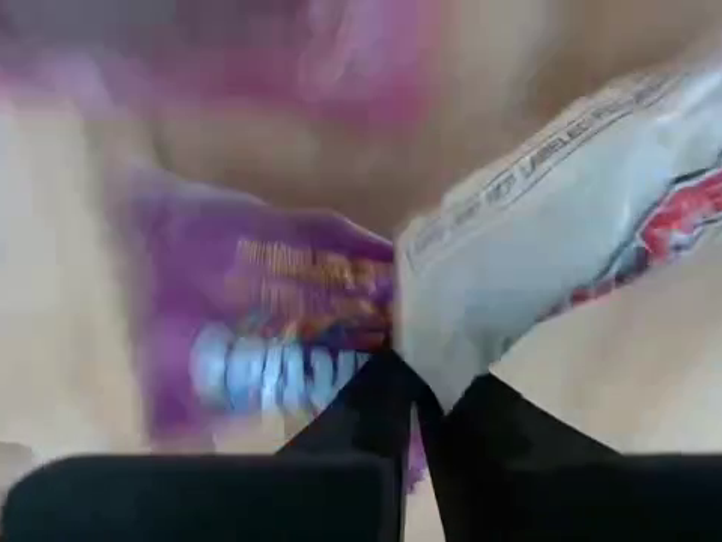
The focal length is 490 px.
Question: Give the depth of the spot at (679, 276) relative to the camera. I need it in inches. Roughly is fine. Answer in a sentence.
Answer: Seen from the camera, the spot at (679, 276) lies at a depth of 5in.

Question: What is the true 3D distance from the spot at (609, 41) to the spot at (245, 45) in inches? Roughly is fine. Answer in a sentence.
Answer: The actual distance between the spot at (609, 41) and the spot at (245, 45) is close to 3in.

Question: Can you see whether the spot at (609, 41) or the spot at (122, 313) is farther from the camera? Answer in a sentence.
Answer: Of the spot at (609, 41) and the spot at (122, 313), the more remote from the camera is the spot at (122, 313).

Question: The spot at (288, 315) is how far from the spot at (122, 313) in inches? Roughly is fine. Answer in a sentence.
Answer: The spot at (122, 313) and the spot at (288, 315) sit about 2in from each other.

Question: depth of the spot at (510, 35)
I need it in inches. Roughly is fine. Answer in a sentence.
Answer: Looking through the camera, the spot at (510, 35) is about 4in away.

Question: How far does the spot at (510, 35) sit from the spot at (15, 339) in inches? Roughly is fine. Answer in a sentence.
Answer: In the real scene, the spot at (15, 339) and the spot at (510, 35) are separated by 6in, point to point.

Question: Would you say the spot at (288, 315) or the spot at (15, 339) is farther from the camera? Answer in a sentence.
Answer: For the spot at (288, 315) versus the spot at (15, 339), the deeper object is the spot at (15, 339).

